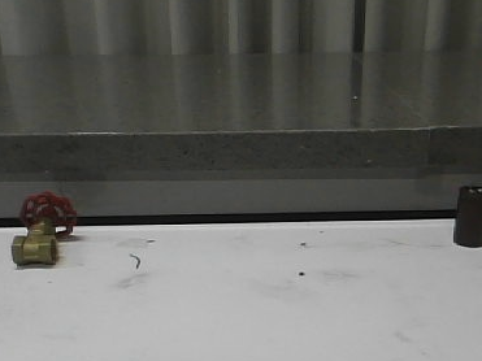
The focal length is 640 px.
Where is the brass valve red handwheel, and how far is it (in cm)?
(50, 218), 60.2 cm
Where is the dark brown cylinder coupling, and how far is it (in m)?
(472, 218), 0.578 m
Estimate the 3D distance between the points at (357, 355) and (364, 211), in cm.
26.6
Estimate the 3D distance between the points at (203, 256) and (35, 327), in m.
0.172
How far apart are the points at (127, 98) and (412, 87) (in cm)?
57.2
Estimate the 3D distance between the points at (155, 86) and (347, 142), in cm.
81.2
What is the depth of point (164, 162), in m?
0.628
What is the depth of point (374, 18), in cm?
119.0
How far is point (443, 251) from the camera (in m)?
0.586
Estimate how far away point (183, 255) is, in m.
0.592
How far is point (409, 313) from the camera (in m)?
0.483
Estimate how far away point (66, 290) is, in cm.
52.8
